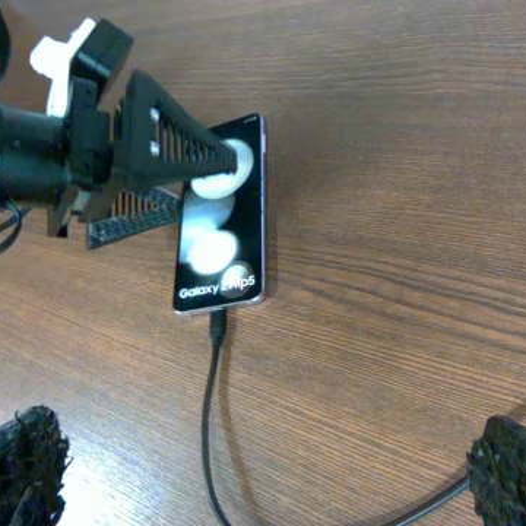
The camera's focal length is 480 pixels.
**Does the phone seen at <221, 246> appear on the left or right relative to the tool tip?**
From what I can see, left.

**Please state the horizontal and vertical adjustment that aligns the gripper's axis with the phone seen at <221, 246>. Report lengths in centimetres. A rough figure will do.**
Move 4 centimetres left and 6 centimetres down.

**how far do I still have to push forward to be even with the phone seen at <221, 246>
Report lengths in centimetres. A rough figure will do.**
Roughly 25 centimetres.

